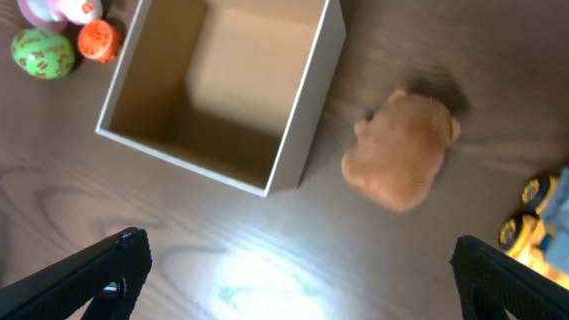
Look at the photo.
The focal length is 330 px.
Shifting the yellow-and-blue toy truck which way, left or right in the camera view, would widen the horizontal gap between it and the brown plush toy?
right
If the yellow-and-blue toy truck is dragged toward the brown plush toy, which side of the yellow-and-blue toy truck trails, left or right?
right
